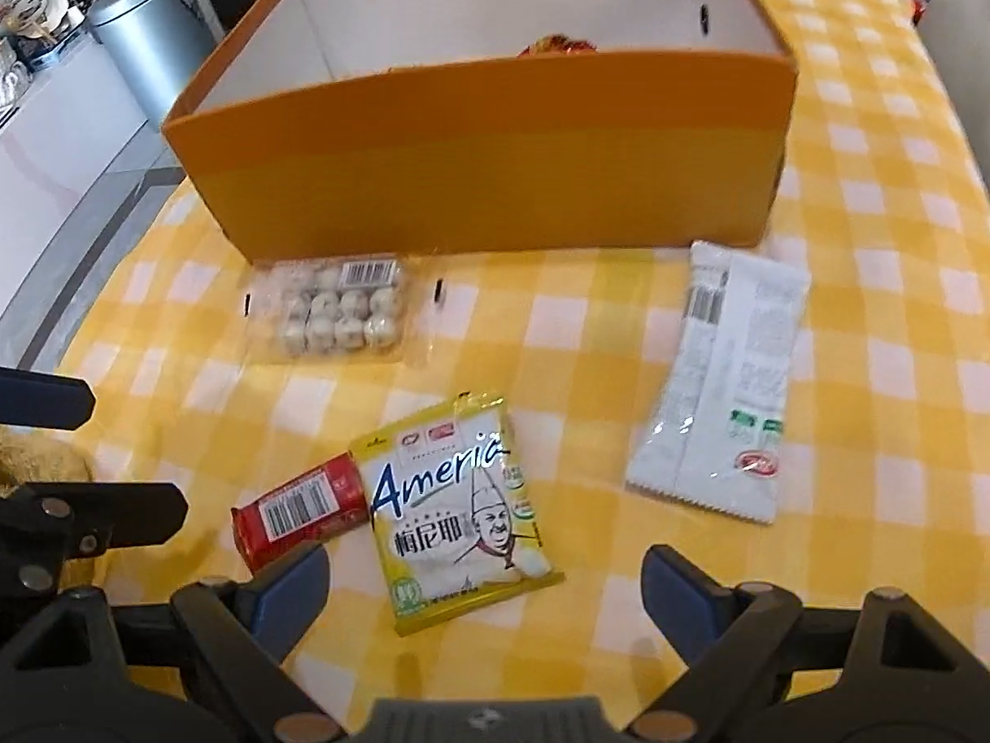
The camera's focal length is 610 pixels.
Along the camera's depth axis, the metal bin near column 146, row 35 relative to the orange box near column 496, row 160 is farther.
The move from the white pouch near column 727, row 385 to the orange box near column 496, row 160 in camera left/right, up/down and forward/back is 0.099 metres to the left, 0.103 metres up and 0.014 metres forward.
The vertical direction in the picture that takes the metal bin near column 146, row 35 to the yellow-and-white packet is down.
